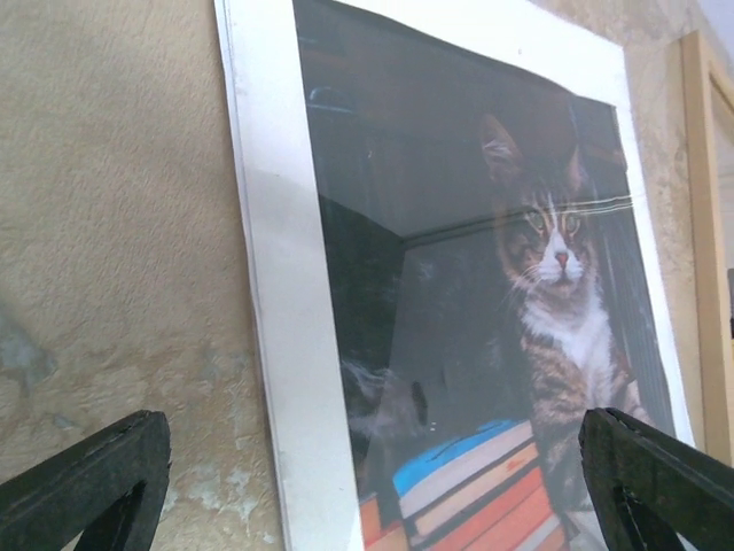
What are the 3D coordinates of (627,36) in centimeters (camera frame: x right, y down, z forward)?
(21.0, -19.5, 35.8)

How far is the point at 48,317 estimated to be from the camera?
105 millimetres

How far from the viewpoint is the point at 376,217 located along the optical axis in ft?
0.56

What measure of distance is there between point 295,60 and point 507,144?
12.0cm

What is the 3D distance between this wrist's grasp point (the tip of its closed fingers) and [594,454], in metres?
0.04

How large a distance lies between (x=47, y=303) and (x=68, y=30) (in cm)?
7.2

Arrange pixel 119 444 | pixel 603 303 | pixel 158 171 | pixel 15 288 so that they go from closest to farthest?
1. pixel 119 444
2. pixel 15 288
3. pixel 158 171
4. pixel 603 303

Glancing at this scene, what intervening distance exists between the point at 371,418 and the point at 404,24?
16.5cm

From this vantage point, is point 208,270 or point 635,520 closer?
point 635,520

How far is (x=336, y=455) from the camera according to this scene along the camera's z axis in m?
0.14

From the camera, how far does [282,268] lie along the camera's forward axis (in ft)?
0.47

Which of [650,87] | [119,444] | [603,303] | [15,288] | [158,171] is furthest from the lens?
[650,87]

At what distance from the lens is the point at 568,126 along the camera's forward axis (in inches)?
10.65

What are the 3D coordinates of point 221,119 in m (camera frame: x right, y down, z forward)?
(-0.046, -0.049, 0.139)

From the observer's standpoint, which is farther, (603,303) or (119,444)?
(603,303)

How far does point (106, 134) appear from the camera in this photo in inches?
4.65

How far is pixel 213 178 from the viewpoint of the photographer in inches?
5.28

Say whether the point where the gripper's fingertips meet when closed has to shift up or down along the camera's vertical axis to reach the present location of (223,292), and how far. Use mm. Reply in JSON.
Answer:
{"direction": "up", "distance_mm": 29}

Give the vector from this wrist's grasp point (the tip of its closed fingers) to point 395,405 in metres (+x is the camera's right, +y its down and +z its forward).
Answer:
(0.008, 0.012, 0.065)

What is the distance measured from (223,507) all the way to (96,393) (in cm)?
4.6

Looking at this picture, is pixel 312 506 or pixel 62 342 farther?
pixel 312 506

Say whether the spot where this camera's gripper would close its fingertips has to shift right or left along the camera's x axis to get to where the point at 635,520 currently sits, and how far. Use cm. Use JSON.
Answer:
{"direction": "right", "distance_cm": 4.7}

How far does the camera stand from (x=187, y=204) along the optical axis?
128 millimetres

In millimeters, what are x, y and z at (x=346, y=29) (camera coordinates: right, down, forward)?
(-8, -97, 174)

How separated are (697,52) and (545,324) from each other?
1.291 feet

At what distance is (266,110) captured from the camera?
14.8cm

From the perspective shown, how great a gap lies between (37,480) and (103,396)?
0.154ft
